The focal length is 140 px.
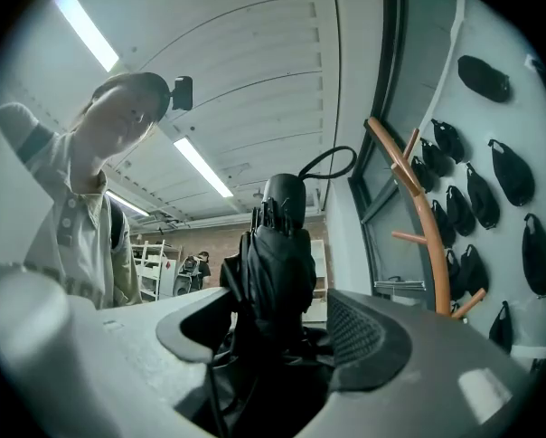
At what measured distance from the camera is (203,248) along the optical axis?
131.59 inches

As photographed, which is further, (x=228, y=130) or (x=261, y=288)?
(x=228, y=130)

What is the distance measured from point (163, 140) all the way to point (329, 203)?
2.735 meters

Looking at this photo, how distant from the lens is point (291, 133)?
1.583 metres

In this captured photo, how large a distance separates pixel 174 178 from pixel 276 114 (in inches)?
85.04

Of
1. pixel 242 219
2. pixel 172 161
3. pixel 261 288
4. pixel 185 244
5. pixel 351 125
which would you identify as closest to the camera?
pixel 261 288

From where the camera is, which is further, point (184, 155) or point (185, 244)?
point (185, 244)

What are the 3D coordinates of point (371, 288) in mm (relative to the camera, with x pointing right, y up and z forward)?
(1140, -792, 1266)

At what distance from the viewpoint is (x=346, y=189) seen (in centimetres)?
185.0

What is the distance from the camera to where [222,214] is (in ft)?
11.721

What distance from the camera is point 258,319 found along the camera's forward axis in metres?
0.087

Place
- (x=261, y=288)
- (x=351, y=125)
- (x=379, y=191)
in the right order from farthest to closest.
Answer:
(x=379, y=191)
(x=351, y=125)
(x=261, y=288)

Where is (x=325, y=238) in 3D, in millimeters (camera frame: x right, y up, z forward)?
(1107, -405, 2740)

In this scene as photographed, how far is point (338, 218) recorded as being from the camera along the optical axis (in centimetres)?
183.4

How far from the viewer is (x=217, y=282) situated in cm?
290.8

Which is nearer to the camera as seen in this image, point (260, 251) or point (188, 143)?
point (260, 251)

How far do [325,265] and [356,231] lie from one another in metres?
0.991

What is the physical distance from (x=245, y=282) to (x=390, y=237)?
4.832 ft

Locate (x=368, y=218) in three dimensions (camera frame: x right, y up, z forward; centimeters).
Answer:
(111.4, 1.1, 141.1)

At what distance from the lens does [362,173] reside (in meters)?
1.679

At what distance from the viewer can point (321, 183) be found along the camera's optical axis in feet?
7.771

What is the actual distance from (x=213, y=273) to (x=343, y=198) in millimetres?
3142

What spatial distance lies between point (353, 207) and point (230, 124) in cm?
191.1
